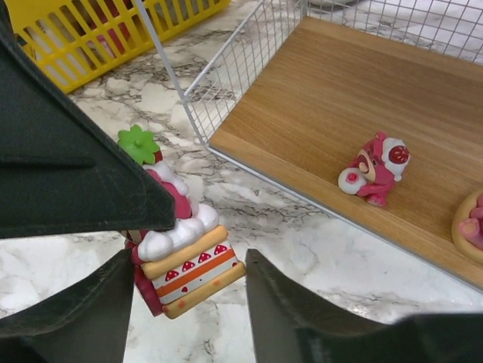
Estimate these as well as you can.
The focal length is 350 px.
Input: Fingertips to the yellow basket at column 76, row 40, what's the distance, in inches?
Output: 14.0 in
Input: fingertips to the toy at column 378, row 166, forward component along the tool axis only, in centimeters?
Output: 11.0 cm
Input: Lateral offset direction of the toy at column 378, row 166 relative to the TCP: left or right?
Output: Right
